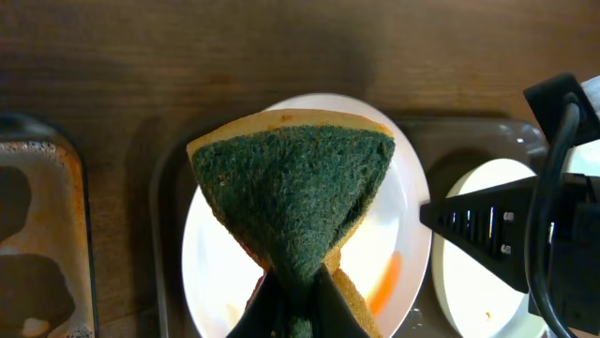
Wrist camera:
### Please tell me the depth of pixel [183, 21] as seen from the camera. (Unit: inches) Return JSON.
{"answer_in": 7.8}

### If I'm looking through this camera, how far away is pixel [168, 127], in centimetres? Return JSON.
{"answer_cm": 19.0}

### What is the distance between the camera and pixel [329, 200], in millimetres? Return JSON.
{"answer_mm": 82}

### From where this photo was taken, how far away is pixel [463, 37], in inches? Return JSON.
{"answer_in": 12.6}

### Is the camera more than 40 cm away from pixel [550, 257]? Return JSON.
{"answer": false}

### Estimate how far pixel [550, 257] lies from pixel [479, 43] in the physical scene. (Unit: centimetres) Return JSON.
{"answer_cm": 26.2}

